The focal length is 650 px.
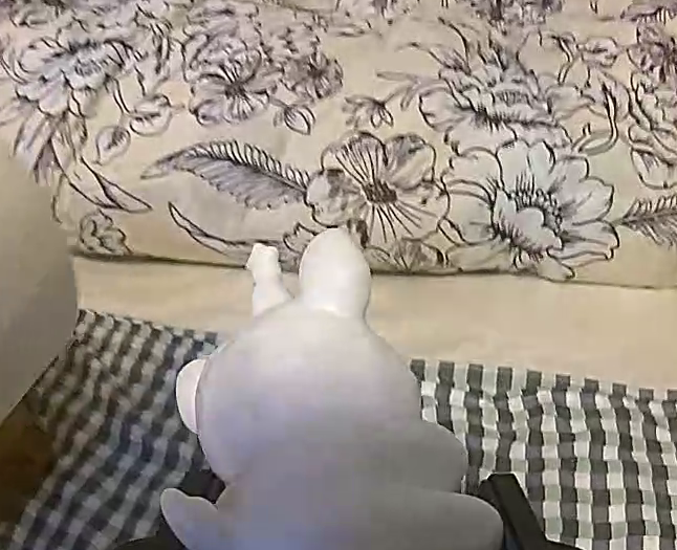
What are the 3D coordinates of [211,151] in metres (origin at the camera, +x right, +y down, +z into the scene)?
(-0.098, -0.096, 0.486)

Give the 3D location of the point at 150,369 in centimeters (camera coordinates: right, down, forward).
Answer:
(-13.3, 6.5, 44.0)

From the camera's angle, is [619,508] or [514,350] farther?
[514,350]

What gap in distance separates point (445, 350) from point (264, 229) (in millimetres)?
163

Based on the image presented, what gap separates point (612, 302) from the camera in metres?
0.466

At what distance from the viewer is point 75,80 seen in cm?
51.4

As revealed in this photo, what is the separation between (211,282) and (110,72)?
0.205 m

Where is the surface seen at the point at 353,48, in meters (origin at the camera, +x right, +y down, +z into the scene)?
(0.012, -0.189, 0.518)

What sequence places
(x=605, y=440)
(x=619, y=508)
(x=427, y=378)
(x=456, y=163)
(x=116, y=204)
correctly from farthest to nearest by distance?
1. (x=116, y=204)
2. (x=456, y=163)
3. (x=427, y=378)
4. (x=605, y=440)
5. (x=619, y=508)

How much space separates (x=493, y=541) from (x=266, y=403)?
45 mm

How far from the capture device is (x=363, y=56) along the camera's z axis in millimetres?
515

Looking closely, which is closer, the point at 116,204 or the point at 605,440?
the point at 605,440

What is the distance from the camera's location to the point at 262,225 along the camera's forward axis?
1.601ft

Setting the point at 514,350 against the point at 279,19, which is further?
the point at 279,19

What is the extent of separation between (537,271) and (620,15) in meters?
0.251

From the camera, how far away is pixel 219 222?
1.624 feet

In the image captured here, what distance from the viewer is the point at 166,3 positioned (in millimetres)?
540

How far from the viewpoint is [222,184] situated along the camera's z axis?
0.487 meters

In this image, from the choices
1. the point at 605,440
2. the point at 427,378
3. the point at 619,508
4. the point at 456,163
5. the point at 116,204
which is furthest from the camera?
the point at 116,204

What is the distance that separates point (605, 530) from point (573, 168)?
10.25 inches

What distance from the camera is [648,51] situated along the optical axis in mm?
474

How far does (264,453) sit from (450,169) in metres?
0.383

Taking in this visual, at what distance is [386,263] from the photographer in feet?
1.608
